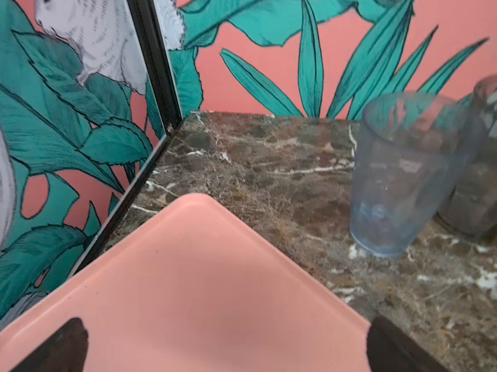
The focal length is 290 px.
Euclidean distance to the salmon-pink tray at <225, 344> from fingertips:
0.189 metres
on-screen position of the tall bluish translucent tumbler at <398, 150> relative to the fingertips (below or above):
above
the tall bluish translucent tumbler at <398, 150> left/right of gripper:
right
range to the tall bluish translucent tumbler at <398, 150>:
0.205 metres
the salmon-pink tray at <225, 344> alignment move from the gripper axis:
0.004 metres right; 0.159 metres down
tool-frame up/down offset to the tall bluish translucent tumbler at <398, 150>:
0.007 metres up
